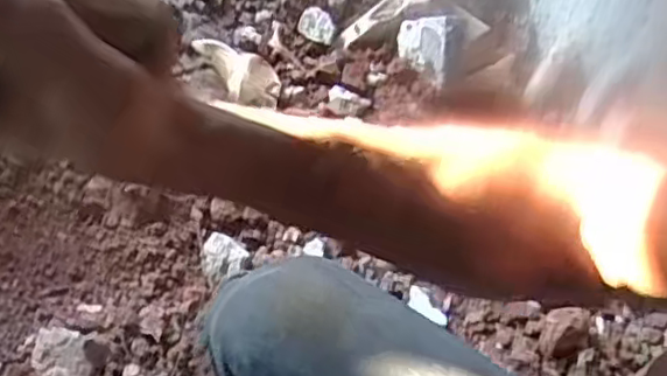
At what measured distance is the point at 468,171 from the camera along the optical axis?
40.81 inches

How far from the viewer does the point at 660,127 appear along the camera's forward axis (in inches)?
42.19

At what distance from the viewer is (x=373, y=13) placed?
1.04 m

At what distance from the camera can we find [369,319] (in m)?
0.44

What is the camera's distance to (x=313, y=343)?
1.376 feet

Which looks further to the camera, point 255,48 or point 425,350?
point 255,48

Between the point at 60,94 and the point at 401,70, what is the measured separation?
2.695 ft

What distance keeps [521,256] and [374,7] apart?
28.86 inches

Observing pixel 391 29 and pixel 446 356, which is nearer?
pixel 446 356

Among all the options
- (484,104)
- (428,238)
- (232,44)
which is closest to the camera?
(428,238)

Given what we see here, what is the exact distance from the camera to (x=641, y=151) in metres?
1.12

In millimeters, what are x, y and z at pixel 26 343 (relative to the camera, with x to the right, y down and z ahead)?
(-302, 153, 734)

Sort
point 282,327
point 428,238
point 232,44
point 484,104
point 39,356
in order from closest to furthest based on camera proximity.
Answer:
point 428,238, point 282,327, point 39,356, point 232,44, point 484,104

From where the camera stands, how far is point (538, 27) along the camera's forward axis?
113.8 cm

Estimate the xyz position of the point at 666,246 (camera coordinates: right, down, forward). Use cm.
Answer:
(14.3, 2.5, 31.8)

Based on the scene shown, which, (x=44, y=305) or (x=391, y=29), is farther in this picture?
(x=391, y=29)

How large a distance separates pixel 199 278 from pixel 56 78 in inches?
22.60

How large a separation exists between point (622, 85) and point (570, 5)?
0.487 ft

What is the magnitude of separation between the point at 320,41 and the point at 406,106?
6.34 inches

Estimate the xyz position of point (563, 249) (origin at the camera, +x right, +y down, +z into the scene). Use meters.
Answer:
(0.116, 0.031, 0.372)

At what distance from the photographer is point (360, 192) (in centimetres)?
32.9

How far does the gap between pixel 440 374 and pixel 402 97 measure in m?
0.61

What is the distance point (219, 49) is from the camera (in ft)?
3.14
